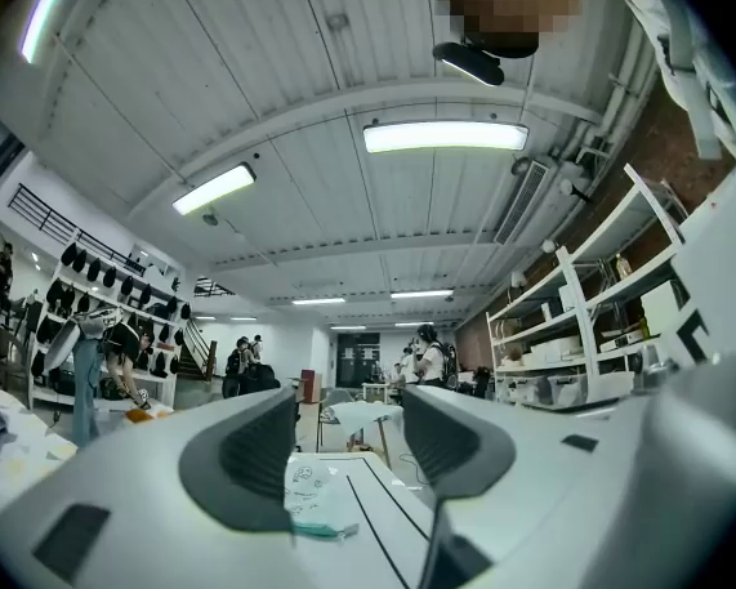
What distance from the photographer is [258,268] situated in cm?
347.7

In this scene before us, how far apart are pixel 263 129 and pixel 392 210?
1.633m

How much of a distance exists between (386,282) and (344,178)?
8.469ft

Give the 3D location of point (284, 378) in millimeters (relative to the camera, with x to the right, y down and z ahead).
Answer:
(-1924, 1961, 4069)

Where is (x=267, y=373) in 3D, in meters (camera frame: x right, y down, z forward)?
(-0.993, 0.791, 1.714)

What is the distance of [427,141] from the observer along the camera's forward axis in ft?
3.745

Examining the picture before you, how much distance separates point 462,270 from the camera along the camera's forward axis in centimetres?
336.0

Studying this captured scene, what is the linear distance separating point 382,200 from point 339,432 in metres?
3.366

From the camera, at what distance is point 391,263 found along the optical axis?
11.267 ft

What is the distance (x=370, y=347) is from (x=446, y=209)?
3.366 m

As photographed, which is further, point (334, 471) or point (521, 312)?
point (521, 312)

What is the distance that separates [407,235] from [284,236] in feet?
5.974

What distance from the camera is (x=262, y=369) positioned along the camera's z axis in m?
1.711

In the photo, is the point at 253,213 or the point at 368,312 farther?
the point at 368,312

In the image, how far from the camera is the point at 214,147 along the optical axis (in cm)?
114.7

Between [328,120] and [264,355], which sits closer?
[328,120]

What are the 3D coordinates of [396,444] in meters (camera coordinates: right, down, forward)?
(0.431, 2.106, 2.350)

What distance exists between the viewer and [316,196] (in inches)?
80.62

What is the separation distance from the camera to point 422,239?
8.847 ft

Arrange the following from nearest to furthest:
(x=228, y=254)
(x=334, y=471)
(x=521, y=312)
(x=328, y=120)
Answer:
(x=334, y=471) → (x=328, y=120) → (x=521, y=312) → (x=228, y=254)

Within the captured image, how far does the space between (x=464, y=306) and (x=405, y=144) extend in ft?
14.111

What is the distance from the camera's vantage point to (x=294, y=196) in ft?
6.646

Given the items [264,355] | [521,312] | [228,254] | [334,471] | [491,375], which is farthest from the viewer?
[264,355]
